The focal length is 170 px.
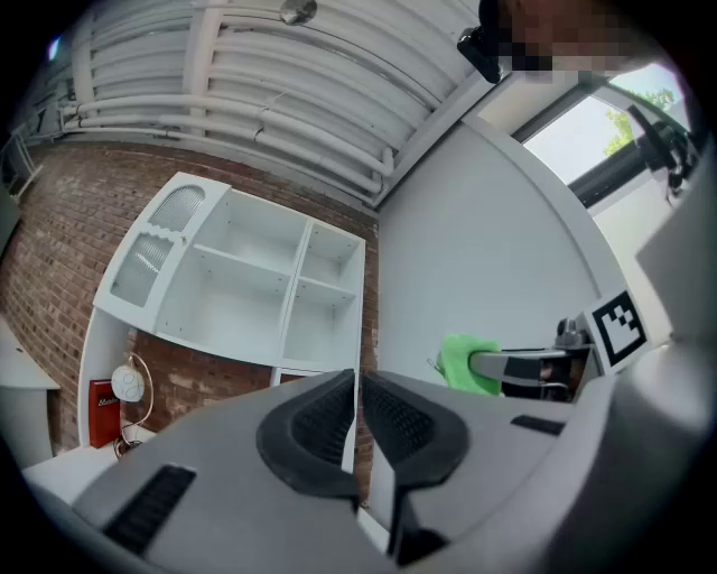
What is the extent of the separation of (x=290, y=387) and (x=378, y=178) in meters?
1.547

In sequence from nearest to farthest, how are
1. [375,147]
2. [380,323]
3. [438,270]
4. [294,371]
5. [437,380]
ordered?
[294,371]
[437,380]
[438,270]
[380,323]
[375,147]

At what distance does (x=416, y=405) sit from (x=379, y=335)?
1.076 metres

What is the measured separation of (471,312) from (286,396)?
2.620 ft

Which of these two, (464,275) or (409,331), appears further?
(409,331)

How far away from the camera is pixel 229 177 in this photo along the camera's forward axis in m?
0.940

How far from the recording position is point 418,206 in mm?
1144

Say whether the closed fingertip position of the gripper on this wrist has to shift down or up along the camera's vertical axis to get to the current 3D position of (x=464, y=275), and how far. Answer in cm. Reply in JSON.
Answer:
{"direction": "up", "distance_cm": 11.0}

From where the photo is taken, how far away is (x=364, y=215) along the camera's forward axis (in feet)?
4.953

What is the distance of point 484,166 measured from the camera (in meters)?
0.729

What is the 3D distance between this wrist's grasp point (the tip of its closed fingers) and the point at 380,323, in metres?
1.051

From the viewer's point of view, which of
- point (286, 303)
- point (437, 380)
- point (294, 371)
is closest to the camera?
point (294, 371)

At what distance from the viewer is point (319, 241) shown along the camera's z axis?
88.2 centimetres

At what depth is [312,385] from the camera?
0.262 ft

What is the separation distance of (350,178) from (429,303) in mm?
1052

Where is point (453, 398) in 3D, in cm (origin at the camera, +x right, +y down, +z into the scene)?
(4.2, 4.9, 6.1)

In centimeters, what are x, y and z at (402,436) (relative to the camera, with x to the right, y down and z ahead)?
(2.1, 7.3, 6.5)

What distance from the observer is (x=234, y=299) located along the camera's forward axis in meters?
0.686

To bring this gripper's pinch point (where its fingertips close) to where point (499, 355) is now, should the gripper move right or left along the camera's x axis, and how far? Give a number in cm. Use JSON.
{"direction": "right", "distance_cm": 13.5}

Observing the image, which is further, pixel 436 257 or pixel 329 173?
pixel 329 173

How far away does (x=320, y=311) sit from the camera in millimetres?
880

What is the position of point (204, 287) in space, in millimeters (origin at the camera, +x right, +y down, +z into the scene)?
(-713, 2, 625)

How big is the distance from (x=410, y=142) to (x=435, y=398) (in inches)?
67.62

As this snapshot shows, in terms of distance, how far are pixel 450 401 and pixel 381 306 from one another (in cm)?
112.4

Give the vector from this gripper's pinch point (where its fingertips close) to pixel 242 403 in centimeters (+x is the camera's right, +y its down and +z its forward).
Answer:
(-5.7, -0.4, -5.5)

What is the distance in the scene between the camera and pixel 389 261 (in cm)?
124.9

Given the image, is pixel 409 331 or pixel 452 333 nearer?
pixel 452 333
